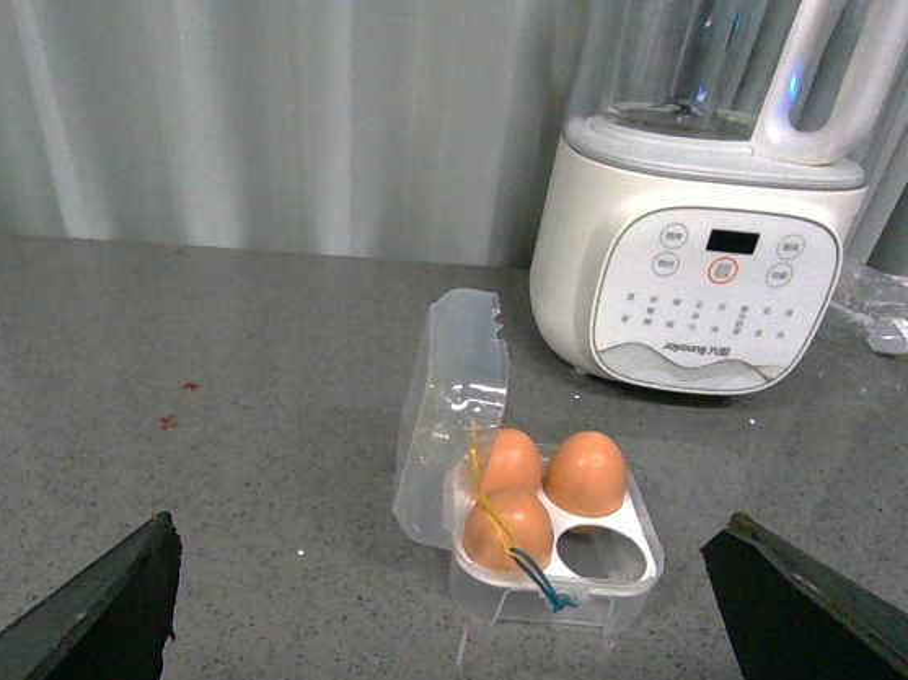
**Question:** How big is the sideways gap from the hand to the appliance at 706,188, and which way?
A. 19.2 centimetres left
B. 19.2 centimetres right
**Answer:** B

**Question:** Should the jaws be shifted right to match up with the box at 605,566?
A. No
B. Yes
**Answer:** B

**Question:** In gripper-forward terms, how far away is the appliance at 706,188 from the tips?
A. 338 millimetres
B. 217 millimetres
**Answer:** A

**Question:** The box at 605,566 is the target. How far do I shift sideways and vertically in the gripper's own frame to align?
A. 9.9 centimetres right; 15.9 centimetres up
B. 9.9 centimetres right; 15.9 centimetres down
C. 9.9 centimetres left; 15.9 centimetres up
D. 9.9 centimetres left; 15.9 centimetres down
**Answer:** B

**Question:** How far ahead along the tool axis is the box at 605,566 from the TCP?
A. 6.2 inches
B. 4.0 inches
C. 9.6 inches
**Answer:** A

